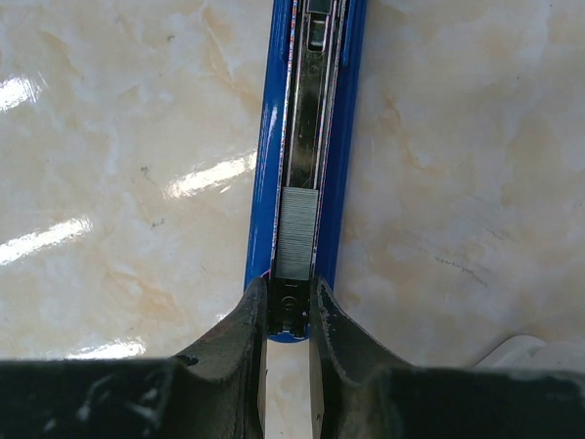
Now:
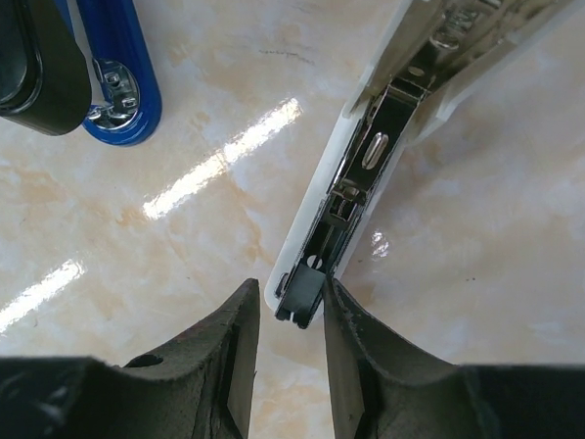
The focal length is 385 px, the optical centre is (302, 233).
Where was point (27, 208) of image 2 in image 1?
[139, 319]
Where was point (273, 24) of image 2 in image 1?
[459, 238]
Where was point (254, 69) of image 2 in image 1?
[423, 272]
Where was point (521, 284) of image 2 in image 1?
out of view
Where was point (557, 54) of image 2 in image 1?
out of view
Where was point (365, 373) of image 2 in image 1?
on the gripper
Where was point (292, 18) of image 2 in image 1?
[480, 238]
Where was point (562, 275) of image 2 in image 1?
out of view
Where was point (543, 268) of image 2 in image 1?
out of view
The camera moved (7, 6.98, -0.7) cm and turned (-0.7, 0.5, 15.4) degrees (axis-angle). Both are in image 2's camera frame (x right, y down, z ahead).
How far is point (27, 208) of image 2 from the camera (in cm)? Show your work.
Same point in image 1: (139, 319)
Lens distortion: small
With the camera's turn undone = (139, 319) rotated by (0.7, -0.5, -15.4) degrees = (164, 355)
Disparity in y = 355 − 208 = 147 px
Pixels from centre = 355 − 233 = 122 px
Depth = (focal length × move down − pixels from centre × move ahead) / disparity = (385 × 6.98 − 122 × (-0.7)) / 147 = (2687.3 − (-85.4)) / 147 = 2772.7 / 147 = 18.9 cm
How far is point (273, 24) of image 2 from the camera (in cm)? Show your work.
Same point in image 1: (459, 238)
Lens distortion: small
With the camera's turn undone = (459, 238) rotated by (0.7, -0.5, -15.4) degrees = (450, 192)
Disparity in x = 450 − 273 = 177 px
Pixels from centre = 450 − 302 = 148 px
Depth = (focal length × move right − pixels from centre × move ahead) / disparity = (385 × 7 − 148 × (-0.7)) / 177 = (2695 − (-103.6)) / 177 = 2798.6 / 177 = 15.8 cm
